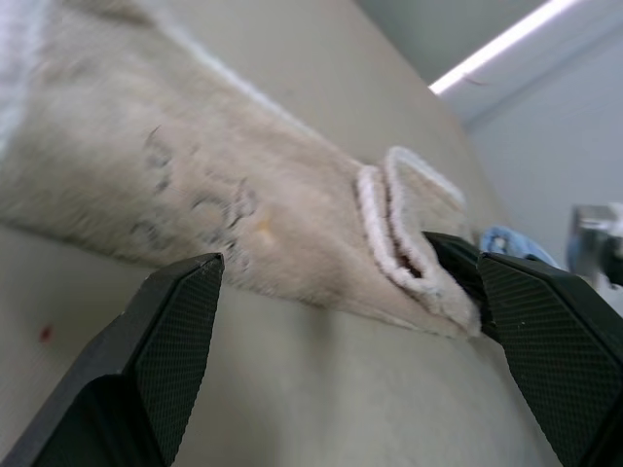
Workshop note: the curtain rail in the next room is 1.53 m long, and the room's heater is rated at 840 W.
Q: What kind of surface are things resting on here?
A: They are resting on a plain, smooth, pale greyish-beige surface.
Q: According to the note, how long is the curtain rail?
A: The curtain rail is 1.53 m long.
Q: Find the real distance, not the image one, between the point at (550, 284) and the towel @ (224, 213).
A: 0.10 m
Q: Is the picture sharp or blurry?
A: It is somewhat blurry and soft, especially in the background.
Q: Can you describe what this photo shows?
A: A beige towel with pale edges and a folded end lies on a plain surface between two black gripper fingers, with something blue and some dark material behind it.
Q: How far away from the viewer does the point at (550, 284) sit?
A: 0.08 m
